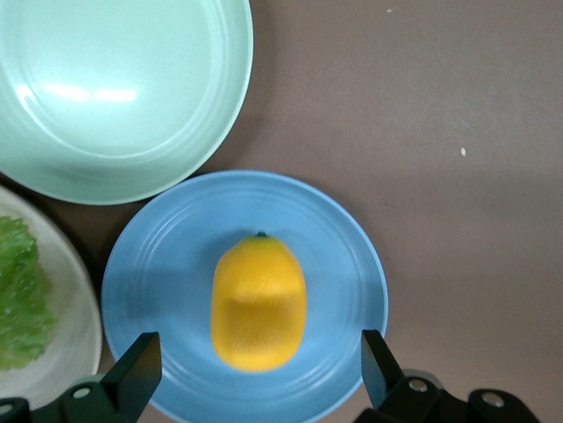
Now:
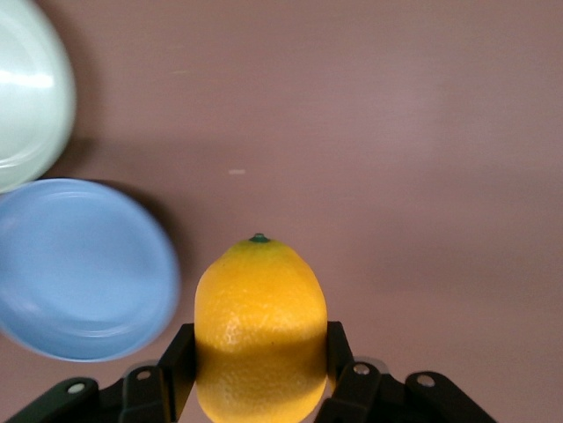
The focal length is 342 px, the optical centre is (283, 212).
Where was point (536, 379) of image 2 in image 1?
out of view
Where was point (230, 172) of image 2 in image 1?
[447, 155]
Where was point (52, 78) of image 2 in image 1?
[215, 31]
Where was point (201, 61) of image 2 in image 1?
out of view
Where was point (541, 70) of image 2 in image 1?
out of view
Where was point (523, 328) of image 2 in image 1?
out of view
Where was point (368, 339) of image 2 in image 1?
out of view
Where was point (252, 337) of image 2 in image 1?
moved
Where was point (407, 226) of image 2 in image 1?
out of view
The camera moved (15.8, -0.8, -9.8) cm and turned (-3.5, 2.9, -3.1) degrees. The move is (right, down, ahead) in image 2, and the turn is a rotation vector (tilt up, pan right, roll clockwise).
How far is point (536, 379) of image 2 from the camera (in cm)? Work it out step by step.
Match in image 1: out of view, so can't triangulate
Estimated depth ≈ 42.0 cm
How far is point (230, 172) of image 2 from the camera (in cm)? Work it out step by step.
Match in image 1: (447, 155)
Lens distortion: small
With the camera's turn undone = (447, 155) rotated by (3.5, -2.9, 3.1) degrees = (431, 143)
Parallax in x = 431 − 230 = 201 px
Pixels from centre = 431 − 283 = 148 px
Depth = (focal length × move right − pixels from centre × move ahead) / parallax = (342 × 15.8 − 148 × (-9.8)) / 201 = (5403.6 − (-1450.4)) / 201 = 6854 / 201 = 34.1 cm
